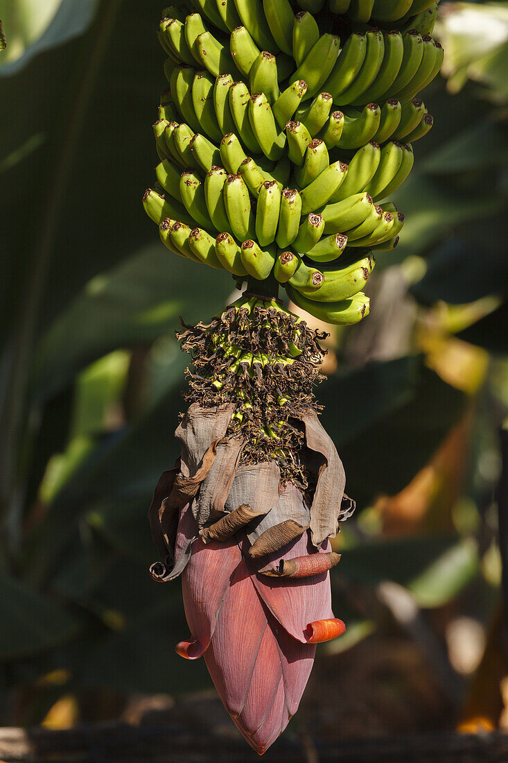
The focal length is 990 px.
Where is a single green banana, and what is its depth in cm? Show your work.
Position in the image: (334, 308)
Edge pixels: (290, 298), (369, 312)
Apparent size = √((369 − 290)² + (312 − 298)²) = 80 px
Actual size ≈ 10.0 cm
Distance = focal length × actual size / apparent size = 990 × 10.0 / 80 = 123.8 cm
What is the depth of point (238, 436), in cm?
117.2
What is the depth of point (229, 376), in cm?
118.5
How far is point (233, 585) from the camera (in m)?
1.167
